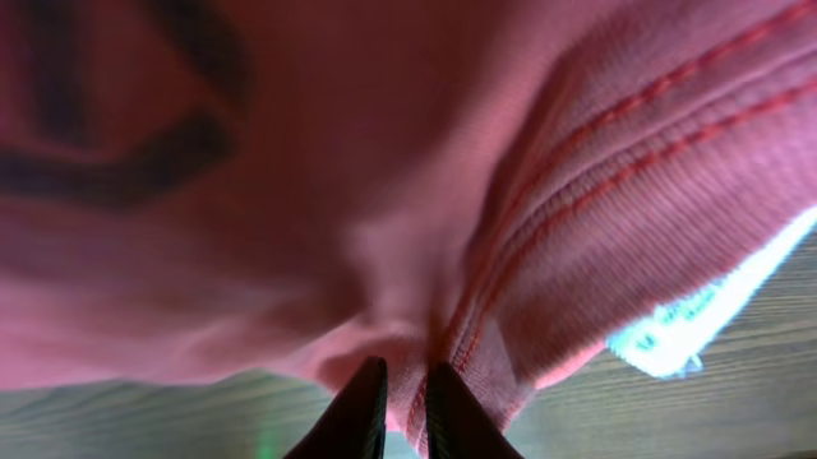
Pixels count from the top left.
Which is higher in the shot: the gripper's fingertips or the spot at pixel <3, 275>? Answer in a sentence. The spot at pixel <3, 275> is higher in the shot.
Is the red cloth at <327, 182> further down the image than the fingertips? No.
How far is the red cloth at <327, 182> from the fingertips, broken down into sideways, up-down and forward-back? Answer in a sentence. The hand-frame displacement from the fingertips to the red cloth at <327, 182> is 0.9 inches to the left, 1.3 inches up and 1.5 inches forward.
